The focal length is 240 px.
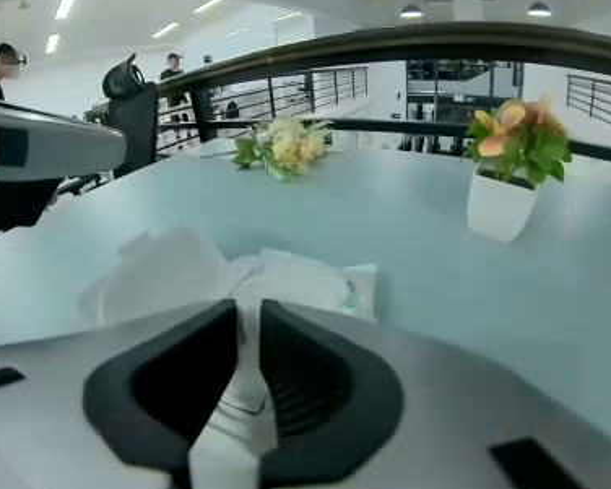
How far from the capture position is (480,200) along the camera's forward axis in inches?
9.42

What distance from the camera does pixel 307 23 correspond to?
3687mm

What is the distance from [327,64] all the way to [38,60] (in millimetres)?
6321

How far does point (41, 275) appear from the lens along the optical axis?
8.14 inches

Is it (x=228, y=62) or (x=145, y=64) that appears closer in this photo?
(x=228, y=62)

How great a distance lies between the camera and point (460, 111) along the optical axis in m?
5.19

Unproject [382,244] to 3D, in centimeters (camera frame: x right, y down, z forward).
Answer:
(7.9, 0.1, 25.8)

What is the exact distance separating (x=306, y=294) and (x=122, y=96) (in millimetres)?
1244

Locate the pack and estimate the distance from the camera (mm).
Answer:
(304,281), 159 mm

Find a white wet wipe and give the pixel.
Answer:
(247, 389)

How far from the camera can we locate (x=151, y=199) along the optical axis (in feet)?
1.23

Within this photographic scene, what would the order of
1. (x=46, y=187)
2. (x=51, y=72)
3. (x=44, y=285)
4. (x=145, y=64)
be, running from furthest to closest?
(x=145, y=64)
(x=51, y=72)
(x=44, y=285)
(x=46, y=187)

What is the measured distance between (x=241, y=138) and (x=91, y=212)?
322 millimetres

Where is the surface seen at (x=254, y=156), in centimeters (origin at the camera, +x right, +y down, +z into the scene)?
(-9.6, -16.8, 44.4)

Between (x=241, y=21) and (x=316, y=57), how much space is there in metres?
5.51

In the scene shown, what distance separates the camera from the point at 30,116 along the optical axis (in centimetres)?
6.2

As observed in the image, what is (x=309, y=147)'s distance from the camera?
0.46m

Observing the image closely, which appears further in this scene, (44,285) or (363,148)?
(363,148)

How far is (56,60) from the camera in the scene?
2436mm
